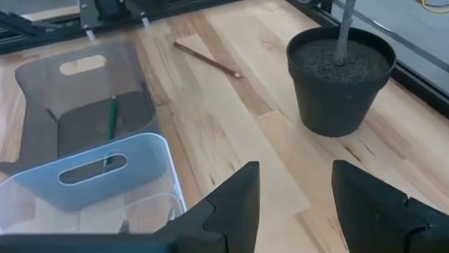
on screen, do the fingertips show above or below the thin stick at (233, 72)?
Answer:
Below.
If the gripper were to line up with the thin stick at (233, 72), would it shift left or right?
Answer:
left
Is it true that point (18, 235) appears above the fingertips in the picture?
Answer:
No.
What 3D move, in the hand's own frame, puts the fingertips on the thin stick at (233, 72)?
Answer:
0.069 m to the left / 0.040 m down / 0.375 m forward.
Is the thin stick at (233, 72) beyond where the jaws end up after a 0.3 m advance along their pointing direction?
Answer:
Yes.
